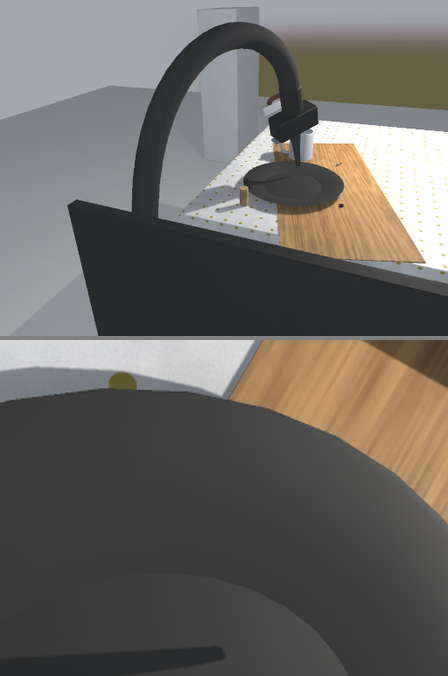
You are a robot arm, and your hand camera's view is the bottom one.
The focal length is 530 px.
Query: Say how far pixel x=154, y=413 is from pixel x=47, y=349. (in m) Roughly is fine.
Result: 0.04 m
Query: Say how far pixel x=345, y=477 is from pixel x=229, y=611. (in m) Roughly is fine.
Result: 0.06 m
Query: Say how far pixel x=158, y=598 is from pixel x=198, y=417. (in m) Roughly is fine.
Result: 0.06 m
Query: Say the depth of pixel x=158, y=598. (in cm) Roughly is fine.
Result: 18 cm
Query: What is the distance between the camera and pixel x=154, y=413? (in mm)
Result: 155 mm
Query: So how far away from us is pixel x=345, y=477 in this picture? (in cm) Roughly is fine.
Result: 17 cm
